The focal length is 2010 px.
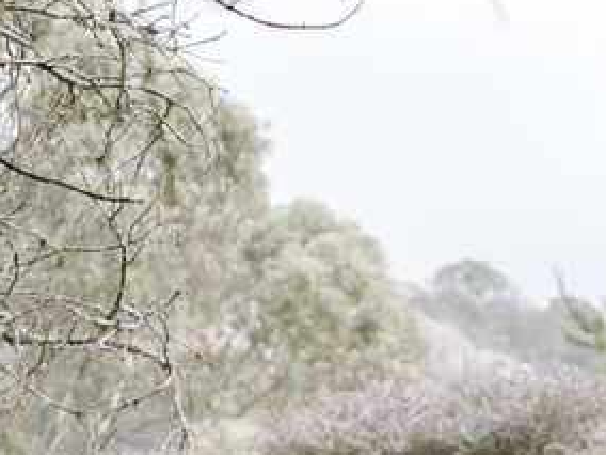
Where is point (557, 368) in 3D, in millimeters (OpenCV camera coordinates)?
(1908, 1052, 15260)

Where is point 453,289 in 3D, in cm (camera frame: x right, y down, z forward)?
(567, 233, 7658)

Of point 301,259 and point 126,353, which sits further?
point 301,259

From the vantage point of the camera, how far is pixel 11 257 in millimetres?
5853

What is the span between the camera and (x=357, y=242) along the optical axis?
27.8 meters

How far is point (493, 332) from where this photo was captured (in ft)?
240

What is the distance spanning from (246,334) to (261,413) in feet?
3.99

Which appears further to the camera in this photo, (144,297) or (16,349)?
(144,297)

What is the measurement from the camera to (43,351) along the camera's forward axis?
5664 millimetres

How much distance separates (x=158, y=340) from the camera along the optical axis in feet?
19.8

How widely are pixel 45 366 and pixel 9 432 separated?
15.4m

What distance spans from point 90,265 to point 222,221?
10.9 feet

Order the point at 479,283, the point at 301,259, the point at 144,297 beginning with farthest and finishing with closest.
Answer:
the point at 479,283 → the point at 301,259 → the point at 144,297

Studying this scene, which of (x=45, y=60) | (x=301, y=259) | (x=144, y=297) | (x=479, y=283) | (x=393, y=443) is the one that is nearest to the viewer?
(x=45, y=60)

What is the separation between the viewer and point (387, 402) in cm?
1459

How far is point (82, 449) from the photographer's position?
2689cm

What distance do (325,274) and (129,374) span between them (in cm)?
2114

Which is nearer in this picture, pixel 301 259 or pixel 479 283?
pixel 301 259

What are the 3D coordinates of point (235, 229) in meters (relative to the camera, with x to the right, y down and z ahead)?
(-0.83, 0.03, 24.86)

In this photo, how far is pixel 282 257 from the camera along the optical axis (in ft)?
88.1

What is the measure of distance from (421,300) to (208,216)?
172 feet

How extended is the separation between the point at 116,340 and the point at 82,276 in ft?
49.7

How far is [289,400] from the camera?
84.9ft
